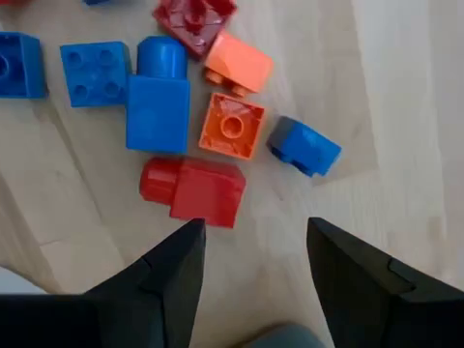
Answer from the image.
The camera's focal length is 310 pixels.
**Question:** If the red one-stud block near x=196, y=185 is to end up where the small blue block near x=97, y=62 is now, must it go left or right in the camera view?
**Answer:** left

**Question:** Starting your eye at the small blue block near x=97, y=62 in the image and moving it to the red one-stud block near x=196, y=185, does your gaze move right or left?
**Answer:** right

